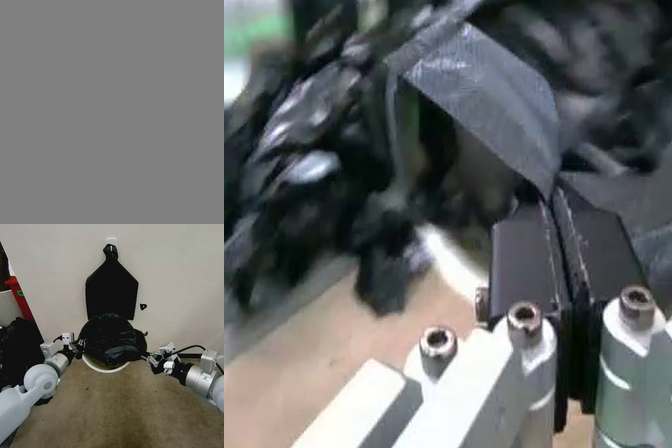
(1) So how far away from us is the surface at (366,198) in this picture, in mm? Leave out the unit.
Solution: 925
(2) Estimate how far from the lens the surface at (360,271) is. Give it in mm. Leave out the unit.
Solution: 865
(3) Between the surface at (350,208) and the surface at (360,273), how far is it, in mm? Leave out the unit.
Solution: 108
